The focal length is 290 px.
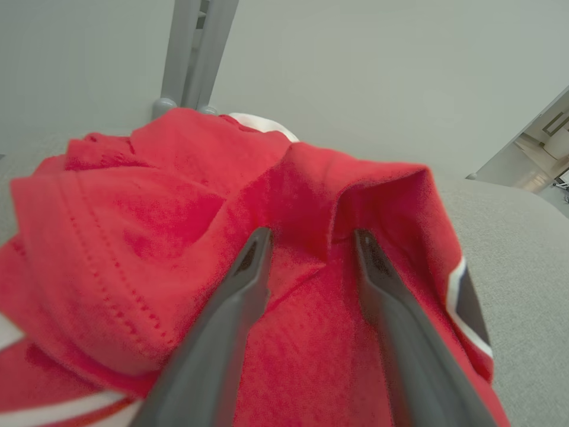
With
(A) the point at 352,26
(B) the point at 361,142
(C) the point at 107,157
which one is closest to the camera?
(C) the point at 107,157

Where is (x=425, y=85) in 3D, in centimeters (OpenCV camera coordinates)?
(32.0, -28.9, 63.6)

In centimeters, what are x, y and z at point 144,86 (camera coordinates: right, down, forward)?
(-22.5, -20.5, 47.6)

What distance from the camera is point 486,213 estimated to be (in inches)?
16.01

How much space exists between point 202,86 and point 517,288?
534 millimetres

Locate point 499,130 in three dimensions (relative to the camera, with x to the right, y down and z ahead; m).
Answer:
(0.667, -0.258, 0.850)

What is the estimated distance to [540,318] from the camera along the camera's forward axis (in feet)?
0.90

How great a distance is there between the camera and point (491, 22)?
552mm

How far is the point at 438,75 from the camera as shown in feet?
2.04

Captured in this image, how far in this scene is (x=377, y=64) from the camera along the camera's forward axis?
1.847ft

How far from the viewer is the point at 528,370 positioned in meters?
0.22

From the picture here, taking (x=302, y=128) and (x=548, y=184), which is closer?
(x=302, y=128)

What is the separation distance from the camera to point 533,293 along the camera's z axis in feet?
0.99

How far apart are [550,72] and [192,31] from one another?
0.90 metres

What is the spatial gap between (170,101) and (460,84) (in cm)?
63.9

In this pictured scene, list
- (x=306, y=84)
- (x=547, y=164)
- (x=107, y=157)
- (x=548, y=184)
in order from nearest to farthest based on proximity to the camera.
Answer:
(x=107, y=157)
(x=306, y=84)
(x=548, y=184)
(x=547, y=164)

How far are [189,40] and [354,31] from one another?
10.94 inches

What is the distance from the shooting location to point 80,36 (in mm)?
398

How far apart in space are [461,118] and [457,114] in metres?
0.03

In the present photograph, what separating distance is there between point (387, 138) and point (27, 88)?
0.71 m

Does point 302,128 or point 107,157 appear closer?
point 107,157

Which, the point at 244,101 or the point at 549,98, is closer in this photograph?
the point at 244,101

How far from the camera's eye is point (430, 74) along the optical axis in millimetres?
613
